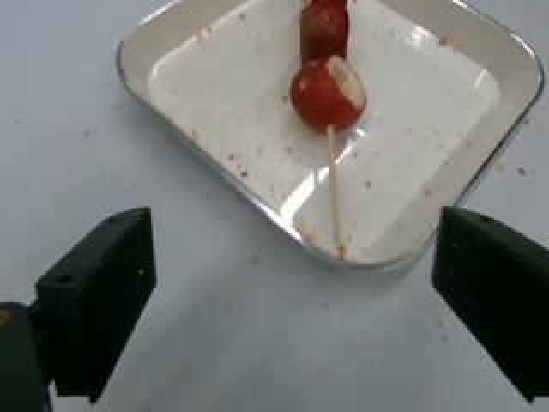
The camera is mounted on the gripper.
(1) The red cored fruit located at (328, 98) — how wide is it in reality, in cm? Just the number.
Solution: 2.9
